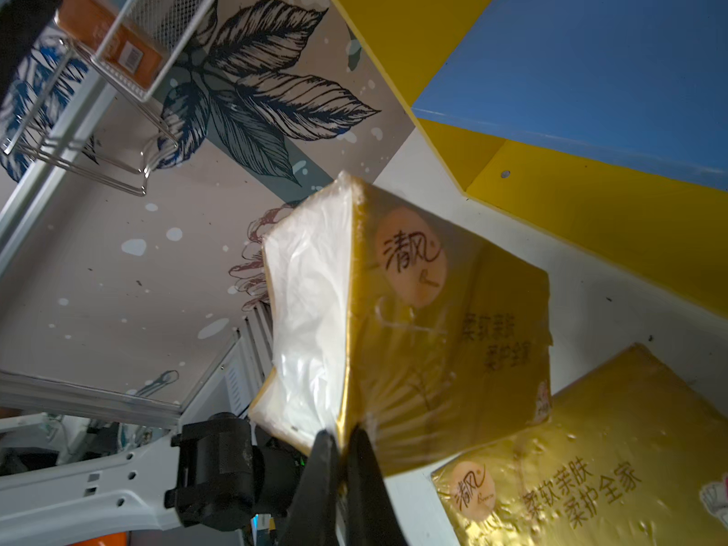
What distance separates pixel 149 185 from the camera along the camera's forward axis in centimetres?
42.8

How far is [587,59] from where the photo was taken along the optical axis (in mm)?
205

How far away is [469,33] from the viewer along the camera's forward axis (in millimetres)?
291

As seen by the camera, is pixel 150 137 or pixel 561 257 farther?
pixel 150 137

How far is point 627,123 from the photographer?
0.17 m

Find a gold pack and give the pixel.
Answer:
(420, 331)

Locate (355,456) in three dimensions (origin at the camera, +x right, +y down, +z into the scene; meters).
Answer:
(-0.003, 0.044, 0.080)

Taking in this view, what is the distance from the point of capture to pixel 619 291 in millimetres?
269

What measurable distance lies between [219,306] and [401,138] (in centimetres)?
46.0

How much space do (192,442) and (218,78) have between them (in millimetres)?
432

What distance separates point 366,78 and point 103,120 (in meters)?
0.39

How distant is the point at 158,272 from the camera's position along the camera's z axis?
19.14 inches

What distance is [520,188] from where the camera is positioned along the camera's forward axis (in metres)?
0.35

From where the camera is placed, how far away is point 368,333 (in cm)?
8.7

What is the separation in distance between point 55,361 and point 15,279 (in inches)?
5.98

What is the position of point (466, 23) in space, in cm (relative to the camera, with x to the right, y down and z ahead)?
(9.3, -21.4, 28.9)

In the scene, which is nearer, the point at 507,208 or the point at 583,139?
the point at 583,139
